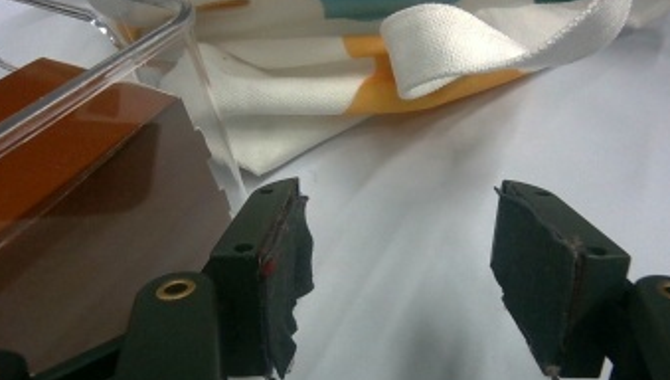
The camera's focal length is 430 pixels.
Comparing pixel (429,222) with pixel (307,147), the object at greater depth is pixel (307,147).
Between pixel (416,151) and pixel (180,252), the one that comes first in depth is pixel (180,252).
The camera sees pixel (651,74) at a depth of 0.196 metres.
